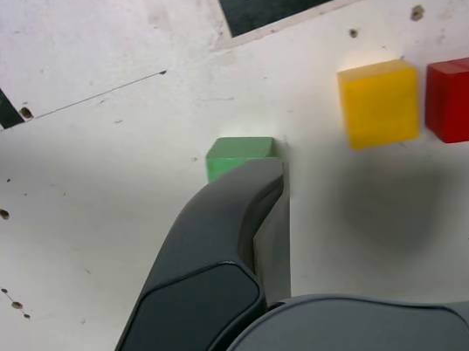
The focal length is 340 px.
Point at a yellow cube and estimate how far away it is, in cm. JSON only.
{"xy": [377, 92], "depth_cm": 19.3}
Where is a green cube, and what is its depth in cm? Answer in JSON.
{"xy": [230, 152], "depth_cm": 22.4}
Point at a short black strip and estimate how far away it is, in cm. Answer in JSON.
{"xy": [249, 12], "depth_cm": 20.9}
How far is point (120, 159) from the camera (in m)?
0.265
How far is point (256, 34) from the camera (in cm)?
21.5
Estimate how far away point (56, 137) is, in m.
0.259
